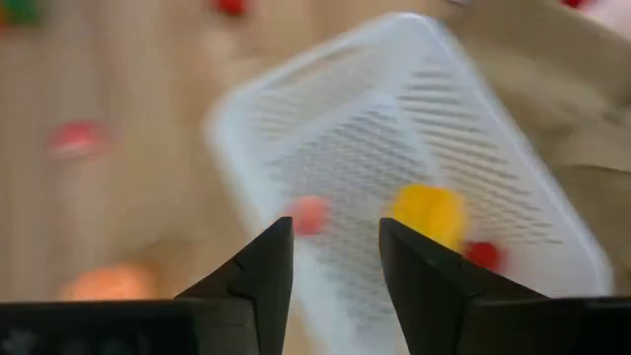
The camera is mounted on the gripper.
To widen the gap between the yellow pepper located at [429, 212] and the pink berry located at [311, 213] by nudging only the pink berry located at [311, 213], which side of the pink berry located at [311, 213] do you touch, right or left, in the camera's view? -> right
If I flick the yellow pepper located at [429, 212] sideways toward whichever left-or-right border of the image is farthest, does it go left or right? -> left
